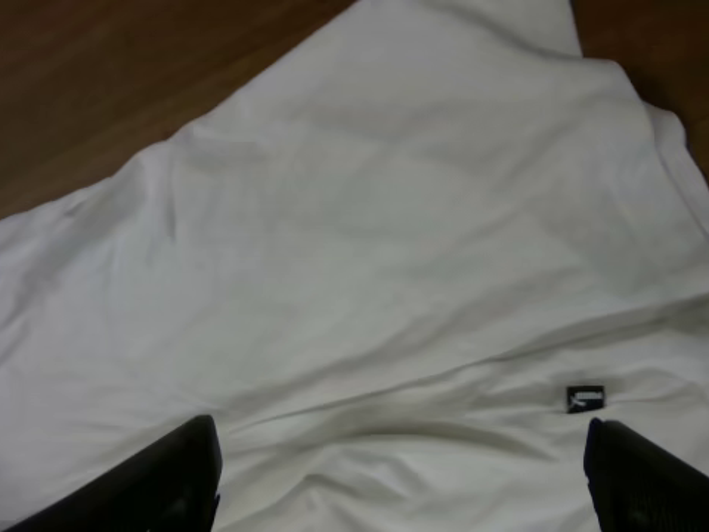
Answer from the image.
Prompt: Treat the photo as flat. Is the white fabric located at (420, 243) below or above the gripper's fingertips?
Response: Above.

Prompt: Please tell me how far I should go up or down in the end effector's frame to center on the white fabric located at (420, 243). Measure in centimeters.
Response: Down: 2.2 cm.

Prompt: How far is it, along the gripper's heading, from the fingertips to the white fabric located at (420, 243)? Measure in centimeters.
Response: 15.8 cm.

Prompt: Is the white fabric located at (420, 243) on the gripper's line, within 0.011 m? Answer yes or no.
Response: No.

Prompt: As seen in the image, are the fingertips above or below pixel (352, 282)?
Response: Below.

